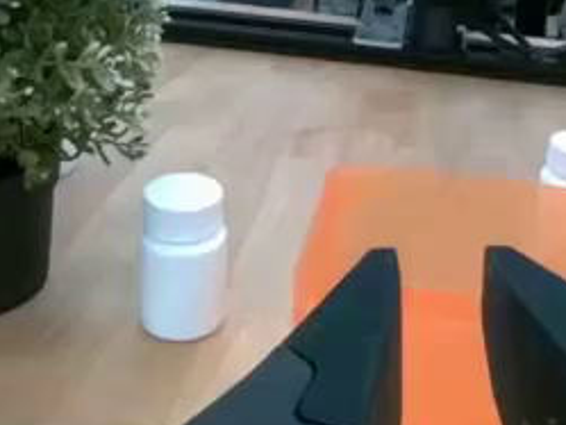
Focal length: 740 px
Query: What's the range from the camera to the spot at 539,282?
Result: I'd say 8.9 centimeters.
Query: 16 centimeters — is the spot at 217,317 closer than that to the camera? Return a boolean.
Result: false
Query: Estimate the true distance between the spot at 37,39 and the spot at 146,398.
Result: Looks like 15.1 centimeters.
